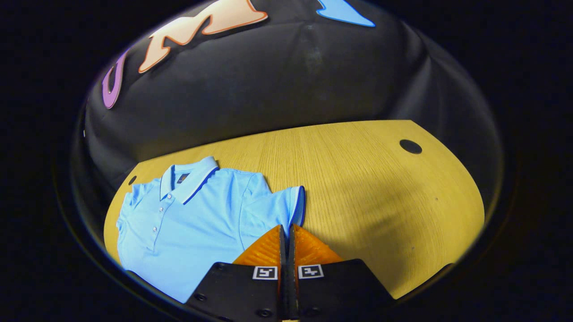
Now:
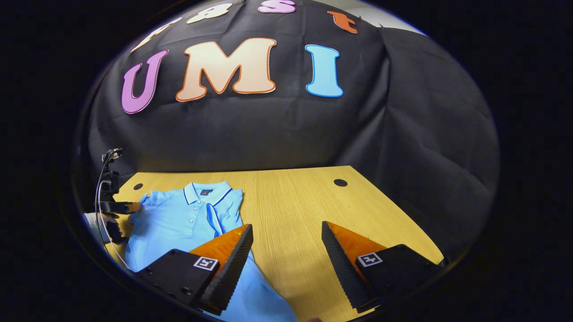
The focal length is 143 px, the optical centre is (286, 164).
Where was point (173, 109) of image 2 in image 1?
[140, 84]
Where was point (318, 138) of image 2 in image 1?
[360, 73]
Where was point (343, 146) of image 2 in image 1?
[397, 91]
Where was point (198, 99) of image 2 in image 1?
[162, 61]
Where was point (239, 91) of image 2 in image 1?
[213, 31]
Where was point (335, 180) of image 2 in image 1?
[401, 142]
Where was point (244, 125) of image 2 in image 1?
[229, 66]
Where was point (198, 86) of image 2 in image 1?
[161, 49]
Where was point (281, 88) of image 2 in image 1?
[277, 12]
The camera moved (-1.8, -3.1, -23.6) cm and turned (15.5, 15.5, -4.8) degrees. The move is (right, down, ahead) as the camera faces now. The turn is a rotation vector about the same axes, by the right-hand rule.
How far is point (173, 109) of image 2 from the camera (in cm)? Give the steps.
In image 1: (140, 84)
Lens distortion: too large to triangulate
Depth: about 35.7 cm
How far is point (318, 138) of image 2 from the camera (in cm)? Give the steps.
In image 1: (360, 73)
Lens distortion: too large to triangulate
Depth: about 57.0 cm
